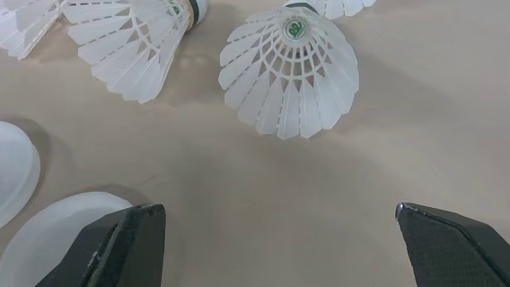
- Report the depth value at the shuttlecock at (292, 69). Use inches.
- 6.4 in
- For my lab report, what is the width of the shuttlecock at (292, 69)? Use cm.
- 6.1 cm
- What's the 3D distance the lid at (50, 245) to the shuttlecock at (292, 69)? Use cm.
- 12.7 cm
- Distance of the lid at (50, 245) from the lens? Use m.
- 0.136 m
